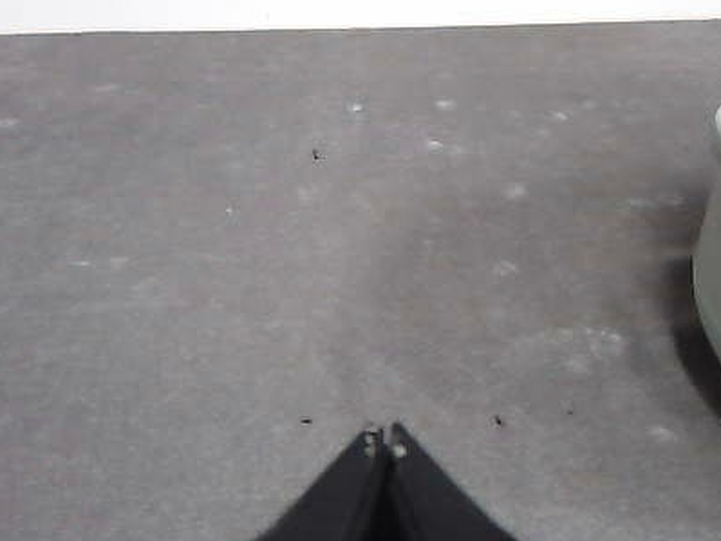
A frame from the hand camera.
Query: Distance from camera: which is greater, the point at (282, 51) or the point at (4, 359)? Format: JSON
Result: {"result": "point at (282, 51)"}
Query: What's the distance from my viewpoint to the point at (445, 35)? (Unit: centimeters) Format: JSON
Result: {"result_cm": 73.4}
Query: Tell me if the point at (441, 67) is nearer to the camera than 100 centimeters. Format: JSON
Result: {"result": true}
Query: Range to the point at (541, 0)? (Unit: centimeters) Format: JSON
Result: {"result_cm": 75.8}
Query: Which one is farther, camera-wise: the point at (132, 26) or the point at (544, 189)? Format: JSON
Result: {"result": "point at (132, 26)"}
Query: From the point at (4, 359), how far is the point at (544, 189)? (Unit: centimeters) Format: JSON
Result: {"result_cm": 29.4}
